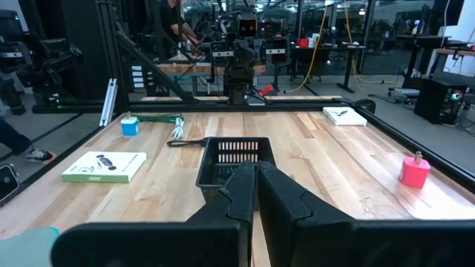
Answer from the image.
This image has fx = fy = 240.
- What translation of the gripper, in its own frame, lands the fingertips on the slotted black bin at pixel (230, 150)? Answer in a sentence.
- Move 23 mm to the left, 138 mm down and 318 mm forward.
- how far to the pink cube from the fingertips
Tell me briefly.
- Something like 397 mm.
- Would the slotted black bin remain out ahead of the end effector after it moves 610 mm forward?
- No
